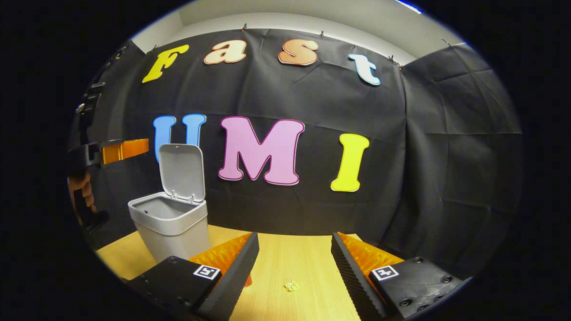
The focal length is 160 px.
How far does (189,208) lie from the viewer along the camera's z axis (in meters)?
0.40

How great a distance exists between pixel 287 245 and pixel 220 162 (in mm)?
528

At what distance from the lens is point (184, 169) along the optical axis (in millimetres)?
409

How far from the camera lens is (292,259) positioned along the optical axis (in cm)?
50.3

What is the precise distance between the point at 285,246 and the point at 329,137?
59.8 cm

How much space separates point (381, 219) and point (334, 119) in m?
0.71

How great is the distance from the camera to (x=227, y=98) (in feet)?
1.98

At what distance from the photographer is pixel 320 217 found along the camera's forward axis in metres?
0.70

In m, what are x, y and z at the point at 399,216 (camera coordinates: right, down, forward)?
(0.678, 0.366, 0.666)

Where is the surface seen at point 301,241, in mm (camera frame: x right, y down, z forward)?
(77, 450, 659)

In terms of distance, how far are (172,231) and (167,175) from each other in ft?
0.81

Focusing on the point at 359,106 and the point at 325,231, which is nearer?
the point at 359,106

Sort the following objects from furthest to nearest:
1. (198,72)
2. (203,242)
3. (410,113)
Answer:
(410,113)
(198,72)
(203,242)

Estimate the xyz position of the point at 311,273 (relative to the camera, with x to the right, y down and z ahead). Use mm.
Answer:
(91, 467, 410)

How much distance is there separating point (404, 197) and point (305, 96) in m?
0.84

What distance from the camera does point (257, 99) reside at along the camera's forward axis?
2.014 feet

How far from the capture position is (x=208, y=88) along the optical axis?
0.59m

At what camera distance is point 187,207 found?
404 mm

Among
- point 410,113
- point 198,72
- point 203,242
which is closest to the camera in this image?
point 203,242

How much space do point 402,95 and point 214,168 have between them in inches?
45.19

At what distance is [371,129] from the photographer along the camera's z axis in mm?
666

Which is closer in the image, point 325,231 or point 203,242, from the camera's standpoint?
point 203,242

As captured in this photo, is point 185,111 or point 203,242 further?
point 185,111
